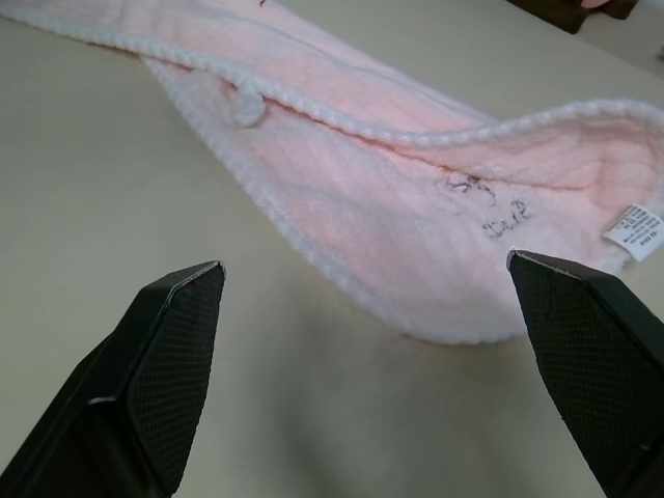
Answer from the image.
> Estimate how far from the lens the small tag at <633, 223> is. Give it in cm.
The camera is 19.4 cm from the small tag at <633, 223>.
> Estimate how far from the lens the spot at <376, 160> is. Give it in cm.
The camera is 22.5 cm from the spot at <376, 160>.
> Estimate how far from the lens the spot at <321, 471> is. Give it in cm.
The camera is 12.6 cm from the spot at <321, 471>.
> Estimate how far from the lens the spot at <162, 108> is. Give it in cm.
The camera is 22.7 cm from the spot at <162, 108>.
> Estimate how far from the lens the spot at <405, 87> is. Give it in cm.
The camera is 25.1 cm from the spot at <405, 87>.
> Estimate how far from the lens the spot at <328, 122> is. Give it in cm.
The camera is 23.1 cm from the spot at <328, 122>.
